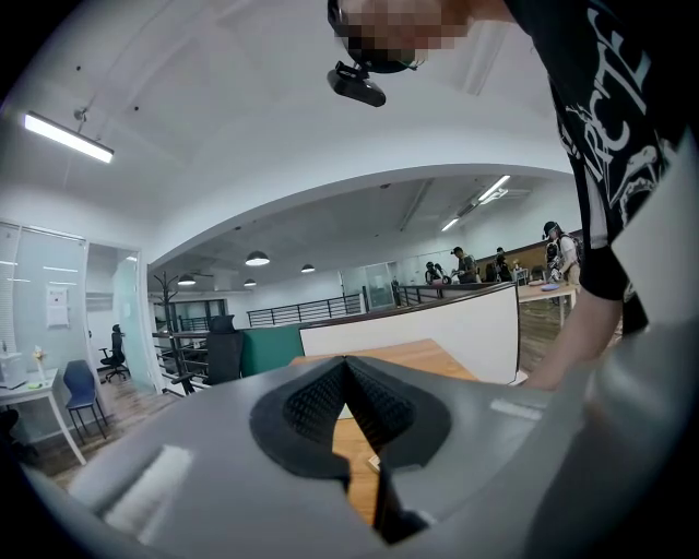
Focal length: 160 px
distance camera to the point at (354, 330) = 1189 mm
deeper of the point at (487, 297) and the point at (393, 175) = the point at (393, 175)
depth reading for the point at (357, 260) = 4907 mm
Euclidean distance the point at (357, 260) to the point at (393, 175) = 3653 mm
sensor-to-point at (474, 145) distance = 1131 mm
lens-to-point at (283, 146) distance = 1312 mm
